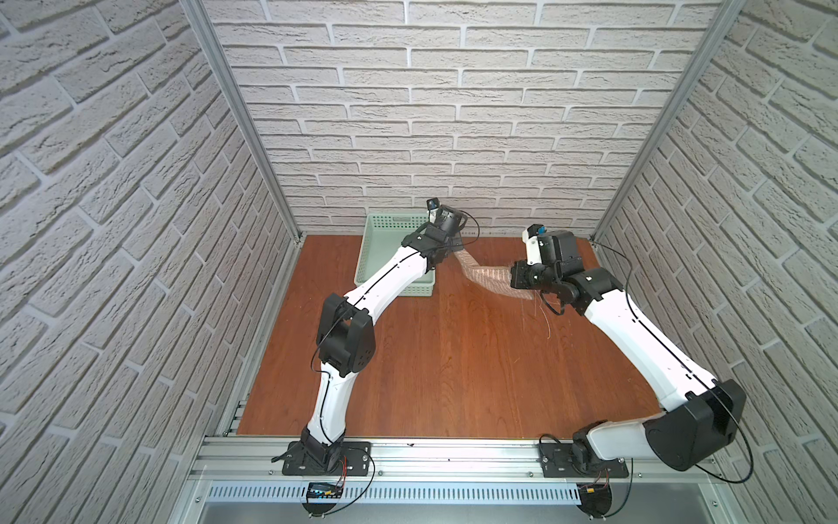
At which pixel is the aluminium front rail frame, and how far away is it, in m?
(470, 470), 0.752 m
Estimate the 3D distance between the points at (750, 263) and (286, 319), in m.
1.19
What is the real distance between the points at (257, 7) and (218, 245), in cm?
56.5
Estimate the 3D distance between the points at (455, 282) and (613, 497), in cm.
68.4
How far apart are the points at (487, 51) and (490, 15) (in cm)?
7.2
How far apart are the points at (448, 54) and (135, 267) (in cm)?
81.7
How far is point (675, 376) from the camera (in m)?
0.43
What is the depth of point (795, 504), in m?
0.58
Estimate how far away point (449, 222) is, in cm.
70.3
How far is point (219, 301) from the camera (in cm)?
82.1
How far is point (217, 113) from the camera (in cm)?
81.1
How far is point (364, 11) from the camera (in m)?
0.72
